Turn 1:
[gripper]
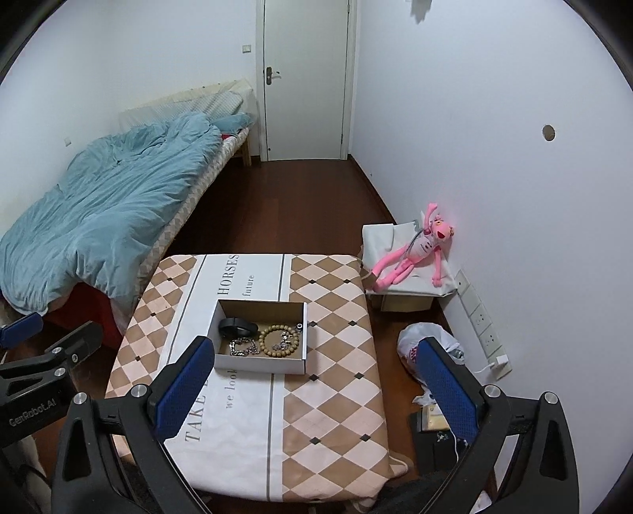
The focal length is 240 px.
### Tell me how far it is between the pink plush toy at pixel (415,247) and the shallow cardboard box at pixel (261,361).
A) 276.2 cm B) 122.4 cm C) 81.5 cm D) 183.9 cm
C

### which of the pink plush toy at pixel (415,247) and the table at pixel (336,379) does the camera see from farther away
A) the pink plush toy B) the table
A

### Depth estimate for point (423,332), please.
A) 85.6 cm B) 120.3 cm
A

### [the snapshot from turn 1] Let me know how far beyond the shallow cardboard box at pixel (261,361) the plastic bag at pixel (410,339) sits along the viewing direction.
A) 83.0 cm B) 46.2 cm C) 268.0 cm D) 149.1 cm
B

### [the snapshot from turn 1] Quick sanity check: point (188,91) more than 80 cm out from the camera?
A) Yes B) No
A

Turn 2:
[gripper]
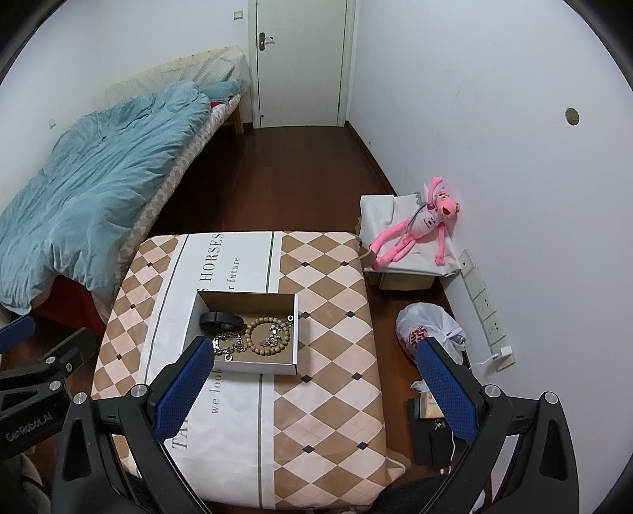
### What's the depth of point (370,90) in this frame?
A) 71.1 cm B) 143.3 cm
B

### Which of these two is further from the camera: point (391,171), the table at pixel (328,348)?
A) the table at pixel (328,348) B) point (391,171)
B

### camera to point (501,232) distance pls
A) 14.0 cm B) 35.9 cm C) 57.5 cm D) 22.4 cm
C

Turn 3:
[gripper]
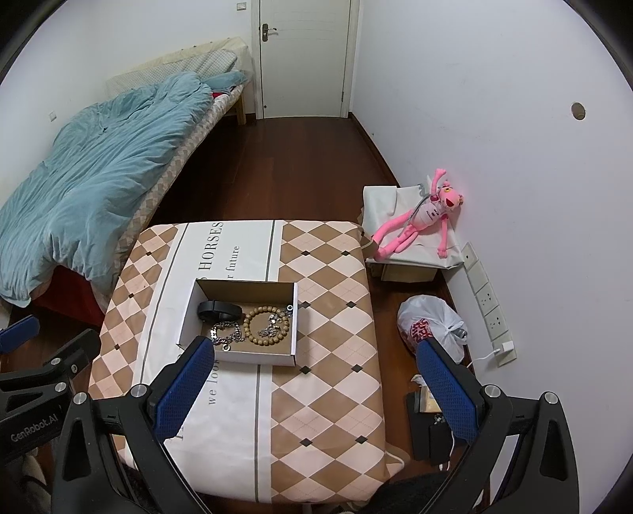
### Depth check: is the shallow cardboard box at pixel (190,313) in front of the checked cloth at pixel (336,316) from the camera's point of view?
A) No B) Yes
B

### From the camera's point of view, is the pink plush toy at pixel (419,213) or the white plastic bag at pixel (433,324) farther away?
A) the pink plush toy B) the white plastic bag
A

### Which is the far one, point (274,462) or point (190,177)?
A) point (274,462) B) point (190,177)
B

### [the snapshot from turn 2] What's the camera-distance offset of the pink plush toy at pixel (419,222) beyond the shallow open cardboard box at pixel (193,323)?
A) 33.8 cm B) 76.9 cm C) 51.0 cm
C

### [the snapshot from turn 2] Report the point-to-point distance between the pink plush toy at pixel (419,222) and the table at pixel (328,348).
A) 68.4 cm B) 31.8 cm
A

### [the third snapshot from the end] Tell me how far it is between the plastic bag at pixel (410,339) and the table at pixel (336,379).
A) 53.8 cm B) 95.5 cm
A

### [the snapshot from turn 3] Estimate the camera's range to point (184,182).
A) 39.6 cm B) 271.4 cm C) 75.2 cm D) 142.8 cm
D

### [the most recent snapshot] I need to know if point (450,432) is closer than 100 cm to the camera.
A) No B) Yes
B

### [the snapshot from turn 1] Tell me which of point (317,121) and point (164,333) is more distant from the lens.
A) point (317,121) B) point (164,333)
A

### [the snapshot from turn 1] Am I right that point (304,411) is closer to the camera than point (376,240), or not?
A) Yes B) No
A

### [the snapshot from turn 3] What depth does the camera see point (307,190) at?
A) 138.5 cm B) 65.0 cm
A

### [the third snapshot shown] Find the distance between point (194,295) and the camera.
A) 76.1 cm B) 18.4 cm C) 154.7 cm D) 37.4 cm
D

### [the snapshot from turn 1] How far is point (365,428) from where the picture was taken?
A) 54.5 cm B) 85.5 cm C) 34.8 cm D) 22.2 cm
C

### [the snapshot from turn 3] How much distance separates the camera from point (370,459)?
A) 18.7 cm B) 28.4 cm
B

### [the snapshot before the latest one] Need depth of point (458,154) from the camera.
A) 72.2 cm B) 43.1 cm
A

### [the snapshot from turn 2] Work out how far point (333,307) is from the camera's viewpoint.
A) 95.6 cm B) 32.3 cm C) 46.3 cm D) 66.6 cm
C

